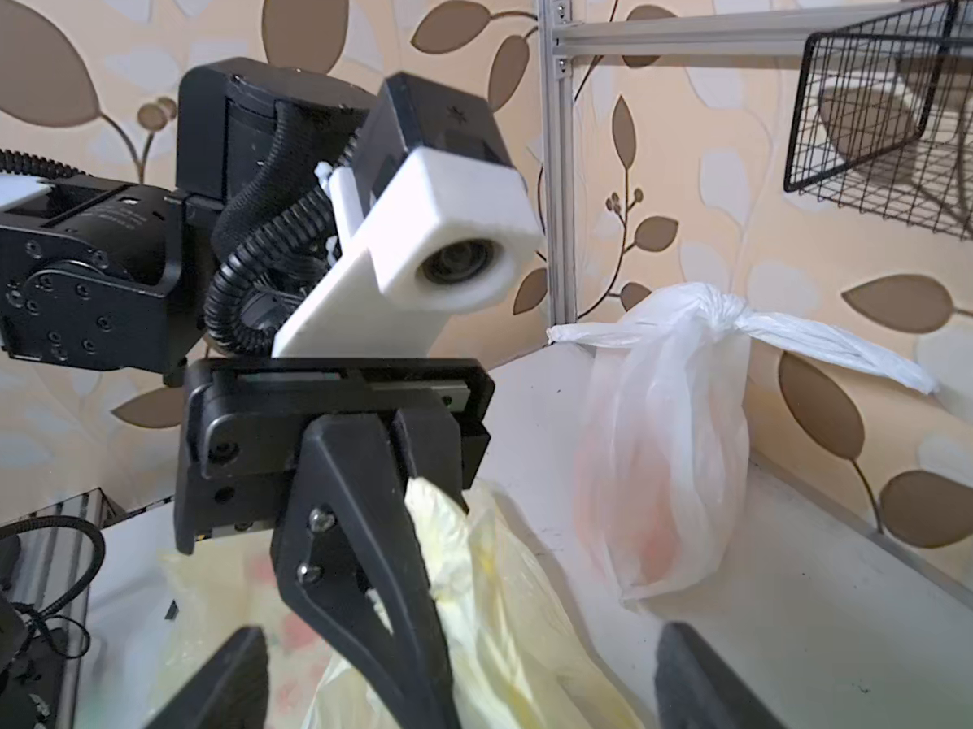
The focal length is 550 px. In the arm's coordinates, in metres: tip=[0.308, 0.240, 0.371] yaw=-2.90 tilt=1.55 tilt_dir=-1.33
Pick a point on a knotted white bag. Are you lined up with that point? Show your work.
Knotted white bag: at (668, 446)
Where the gripper would land if it went straight down: below the picture
Offset right in the picture ~ 0.152 m
Offset up in the picture ~ 0.314 m
Picture right, in the arm's axes = (cos(yaw), sin(yaw)) = (cos(-2.90), sin(-2.90)) = (-0.971, -0.239)
Picture up, in the arm's axes = (-sin(yaw), cos(yaw)) = (0.239, -0.971)
Move = offset right * picture right + offset up * picture up = 0.152 * (-0.971, -0.239) + 0.314 * (0.239, -0.971) = (-0.073, -0.341) m
Goal = tip + move = (0.308, 0.240) + (-0.073, -0.341) = (0.235, -0.101) m
Distance to move = sqrt((-0.073)**2 + (-0.341)**2) = 0.349 m
Lined up (within 0.02 m)? 0.349 >= 0.02, so no
